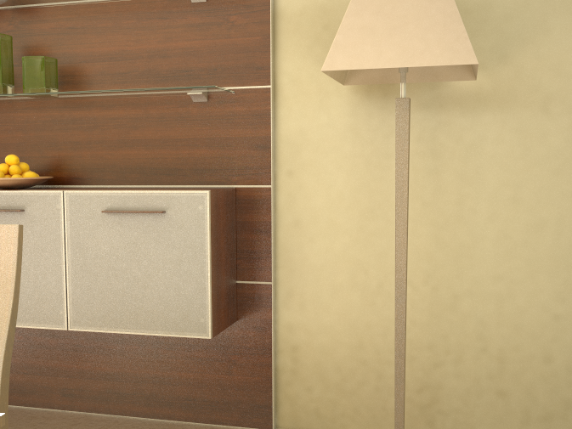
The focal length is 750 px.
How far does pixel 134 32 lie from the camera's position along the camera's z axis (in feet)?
10.5

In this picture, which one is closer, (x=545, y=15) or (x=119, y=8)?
(x=545, y=15)

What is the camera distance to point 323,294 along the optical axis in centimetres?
314

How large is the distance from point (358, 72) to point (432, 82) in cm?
29

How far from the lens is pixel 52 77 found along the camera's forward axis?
3164mm

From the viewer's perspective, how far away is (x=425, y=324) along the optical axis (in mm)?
3055

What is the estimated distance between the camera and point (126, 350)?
332 cm

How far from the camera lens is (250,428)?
3.21 m

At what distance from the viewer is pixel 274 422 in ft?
10.5

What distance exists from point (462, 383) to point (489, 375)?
4.2 inches

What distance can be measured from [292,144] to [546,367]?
1323mm

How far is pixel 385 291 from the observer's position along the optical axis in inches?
121

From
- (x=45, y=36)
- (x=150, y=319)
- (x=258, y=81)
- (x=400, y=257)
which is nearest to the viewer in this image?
(x=400, y=257)

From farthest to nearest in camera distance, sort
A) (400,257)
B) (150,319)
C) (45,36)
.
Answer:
(45,36) → (150,319) → (400,257)

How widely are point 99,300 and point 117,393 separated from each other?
2.00ft

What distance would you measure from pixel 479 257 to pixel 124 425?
1.66m

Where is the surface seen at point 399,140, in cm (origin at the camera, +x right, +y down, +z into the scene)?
(40, -26, 270)

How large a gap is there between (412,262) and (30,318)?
5.17 ft

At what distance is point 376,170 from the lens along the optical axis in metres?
3.06

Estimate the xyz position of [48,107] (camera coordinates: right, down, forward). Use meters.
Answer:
(-1.06, -0.48, 3.33)

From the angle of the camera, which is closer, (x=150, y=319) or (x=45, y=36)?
(x=150, y=319)

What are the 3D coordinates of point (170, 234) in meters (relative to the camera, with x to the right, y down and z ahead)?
(-0.44, 0.08, 2.87)
